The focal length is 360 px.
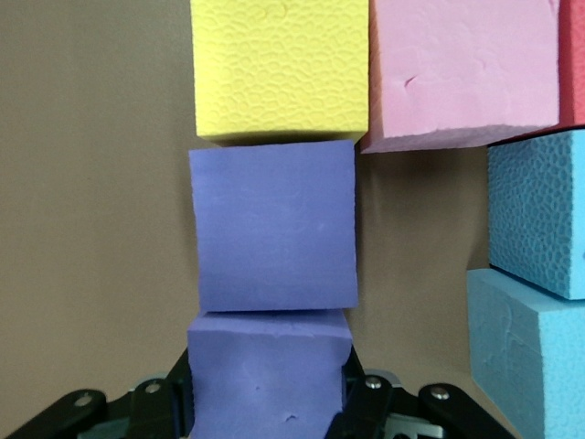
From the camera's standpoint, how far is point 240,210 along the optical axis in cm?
12.4

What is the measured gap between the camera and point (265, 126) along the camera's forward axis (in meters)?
0.122

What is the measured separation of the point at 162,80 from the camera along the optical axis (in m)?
0.185

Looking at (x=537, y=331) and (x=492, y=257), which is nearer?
(x=537, y=331)

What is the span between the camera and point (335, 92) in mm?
120

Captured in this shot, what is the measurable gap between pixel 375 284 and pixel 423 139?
3.38 inches

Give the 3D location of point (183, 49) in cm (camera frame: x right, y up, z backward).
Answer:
(-5.8, 8.9, -18.2)

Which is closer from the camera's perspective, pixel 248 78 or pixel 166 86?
pixel 248 78

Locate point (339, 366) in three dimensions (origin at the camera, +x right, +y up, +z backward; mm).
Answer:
(16, -51, -124)

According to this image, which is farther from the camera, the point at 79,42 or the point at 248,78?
the point at 79,42

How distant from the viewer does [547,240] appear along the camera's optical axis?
137 millimetres

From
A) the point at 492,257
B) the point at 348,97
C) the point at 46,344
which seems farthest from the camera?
the point at 46,344

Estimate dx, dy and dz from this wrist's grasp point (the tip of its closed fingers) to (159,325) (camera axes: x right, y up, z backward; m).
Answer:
(-0.066, 0.001, -0.036)

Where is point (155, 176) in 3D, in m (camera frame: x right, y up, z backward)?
(-0.075, 0.024, -0.191)

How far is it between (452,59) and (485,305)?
114 mm

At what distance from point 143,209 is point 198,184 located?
8.4 centimetres

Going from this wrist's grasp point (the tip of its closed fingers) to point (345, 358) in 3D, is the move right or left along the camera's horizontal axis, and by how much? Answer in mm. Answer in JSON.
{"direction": "right", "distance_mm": 30}

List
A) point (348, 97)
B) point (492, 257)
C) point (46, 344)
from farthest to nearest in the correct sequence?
point (46, 344) > point (492, 257) > point (348, 97)

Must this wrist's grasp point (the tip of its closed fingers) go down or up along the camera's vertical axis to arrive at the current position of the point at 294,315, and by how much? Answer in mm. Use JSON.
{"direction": "up", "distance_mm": 24}

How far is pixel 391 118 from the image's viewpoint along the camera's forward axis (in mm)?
122

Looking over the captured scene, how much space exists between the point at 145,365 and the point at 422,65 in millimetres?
206

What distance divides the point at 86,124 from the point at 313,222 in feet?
0.479

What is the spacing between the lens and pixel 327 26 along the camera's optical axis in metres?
0.118

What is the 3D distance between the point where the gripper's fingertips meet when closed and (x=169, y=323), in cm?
6.9

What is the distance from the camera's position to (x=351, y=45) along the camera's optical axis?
11.8 centimetres

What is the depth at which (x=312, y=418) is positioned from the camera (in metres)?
0.125

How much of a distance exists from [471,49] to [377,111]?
36 millimetres
